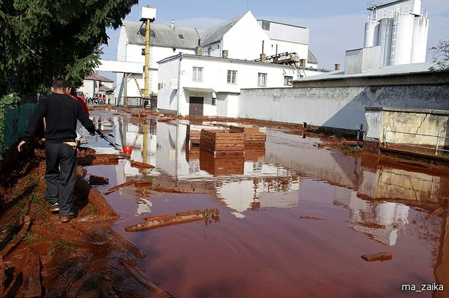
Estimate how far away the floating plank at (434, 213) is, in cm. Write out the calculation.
Edge pixels: (425, 218), (443, 209)
Physical size ≈ 39.6 cm
Apparent size = √((443 - 425)² + (218 - 209)²) = 20 px
Focal length ≈ 350 px
Depth = focal length × physical size / apparent size = 350 × 39.6 / 20 = 693.0 cm
